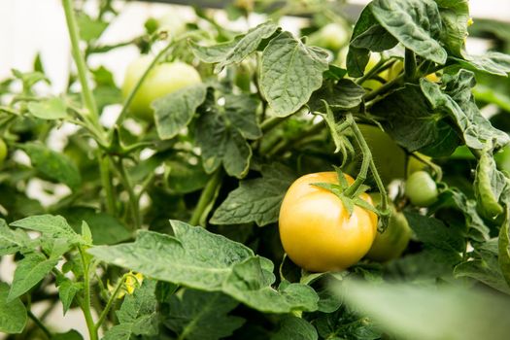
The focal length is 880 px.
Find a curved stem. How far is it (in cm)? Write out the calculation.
Position in the image: (110, 302)
Edges: (96, 329), (125, 274)
Apparent size = √((125 - 96)² + (329 - 274)²) = 62 px
Physical size ≈ 4.1 cm
Distance = focal length × physical size / apparent size = 880 × 4.1 / 62 = 58.2 cm
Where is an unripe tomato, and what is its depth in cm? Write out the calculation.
Position in the image: (323, 225)
Edges: (287, 191), (359, 258)
Apparent size = √((359 - 287)² + (258 - 191)²) = 98 px
Physical size ≈ 6.5 cm
Distance = focal length × physical size / apparent size = 880 × 6.5 / 98 = 58.4 cm
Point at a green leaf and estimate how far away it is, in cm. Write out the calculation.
Position in the image: (209, 267)
Edges: (92, 248), (316, 298)
Apparent size = √((316 - 92)² + (298 - 248)²) = 230 px
Physical size ≈ 13.4 cm
Distance = focal length × physical size / apparent size = 880 × 13.4 / 230 = 51.3 cm
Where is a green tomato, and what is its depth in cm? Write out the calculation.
Position in the image: (155, 83)
Edges: (124, 97), (192, 67)
Apparent size = √((192 - 124)² + (97 - 67)²) = 74 px
Physical size ≈ 6.7 cm
Distance = focal length × physical size / apparent size = 880 × 6.7 / 74 = 79.7 cm
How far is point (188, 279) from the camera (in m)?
0.50
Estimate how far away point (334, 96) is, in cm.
61.8
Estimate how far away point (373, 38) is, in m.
0.58
